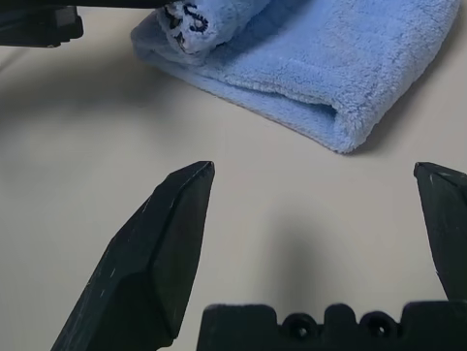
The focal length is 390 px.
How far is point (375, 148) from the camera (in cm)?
18.8
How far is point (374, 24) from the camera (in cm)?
20.0
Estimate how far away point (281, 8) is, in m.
0.227
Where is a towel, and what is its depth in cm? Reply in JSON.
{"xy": [320, 21], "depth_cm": 21.4}
